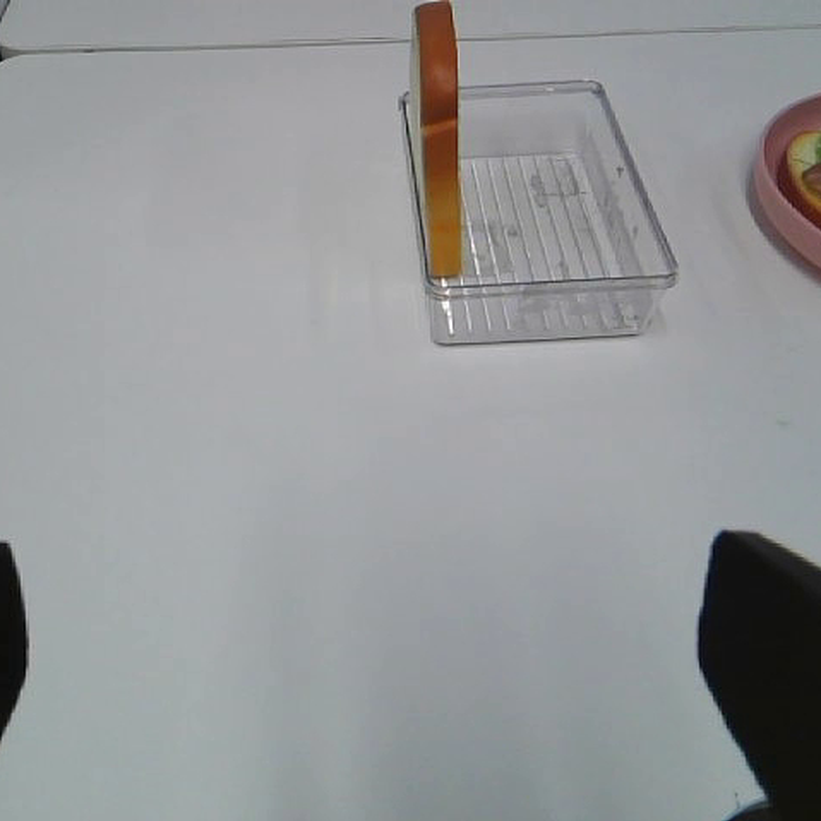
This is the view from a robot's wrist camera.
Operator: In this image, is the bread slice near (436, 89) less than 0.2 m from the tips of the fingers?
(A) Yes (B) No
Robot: B
